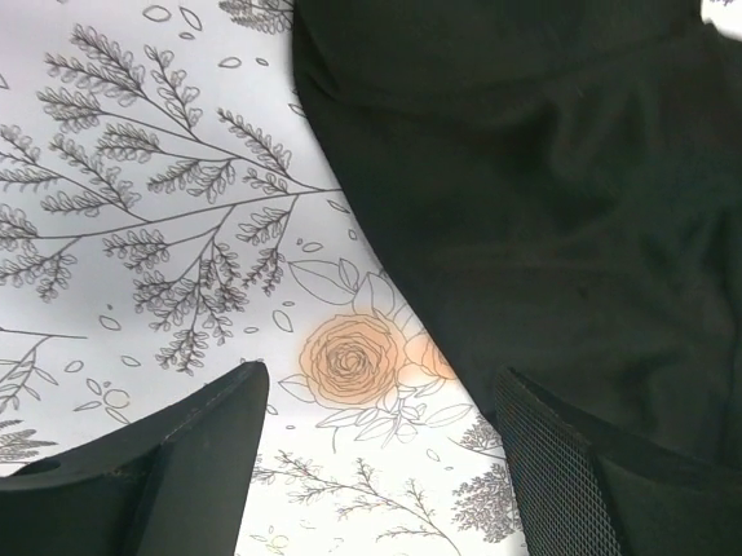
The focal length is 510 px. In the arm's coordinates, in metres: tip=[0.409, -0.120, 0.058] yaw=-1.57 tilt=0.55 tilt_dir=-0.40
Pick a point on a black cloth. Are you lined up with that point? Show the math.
Black cloth: pixel (570, 175)
Going straight down, the gripper lands at: (353, 326)
Error right in the image ≈ 0.076 m
Error up in the image ≈ 0.052 m
Image right, in the arm's axes = (cos(yaw), sin(yaw)) = (cos(-1.57), sin(-1.57)) = (0.001, -1.000)
Image up, in the arm's axes = (-sin(yaw), cos(yaw)) = (1.000, 0.001)
Move = error right × image right + error up × image up = 0.076 × (0.001, -1.000) + 0.052 × (1.000, 0.001) = (0.052, -0.076) m
Target = tip + move = (0.409, -0.120) + (0.052, -0.076) = (0.461, -0.196) m
Distance to move = √(0.052² + (-0.076)²) = 0.092 m
Lined up (within 0.02 m)? 0.092 ≥ 0.02, so no
